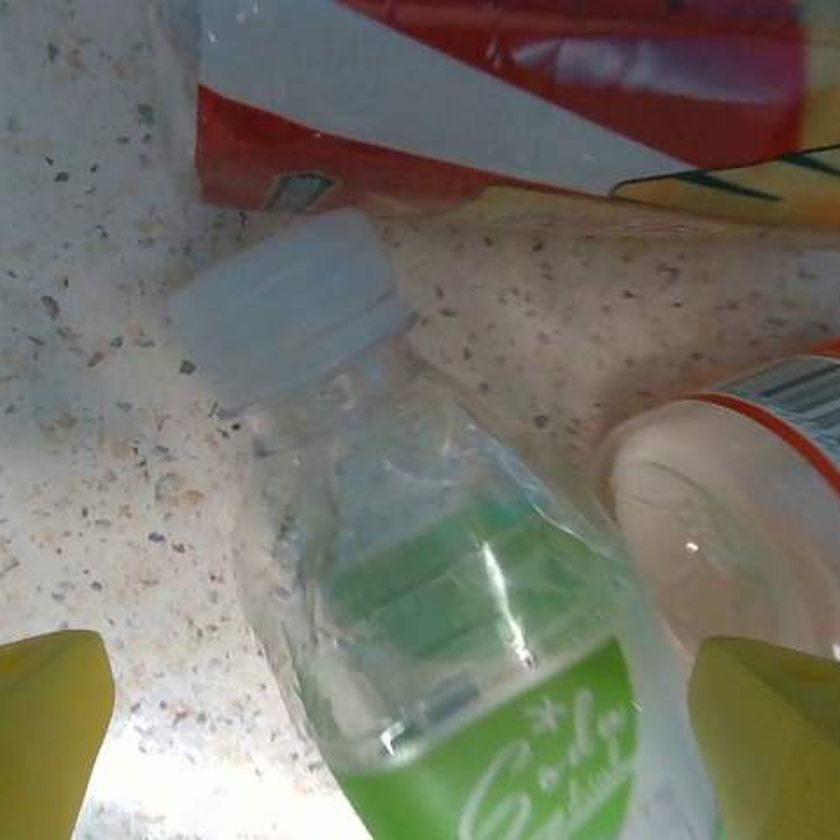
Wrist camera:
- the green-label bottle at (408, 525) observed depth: 9 cm
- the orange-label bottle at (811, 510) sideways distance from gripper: 6 cm right
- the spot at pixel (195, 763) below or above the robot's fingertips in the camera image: below
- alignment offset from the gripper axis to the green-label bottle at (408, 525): 0 cm right, 2 cm up
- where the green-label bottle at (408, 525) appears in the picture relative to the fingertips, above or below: above
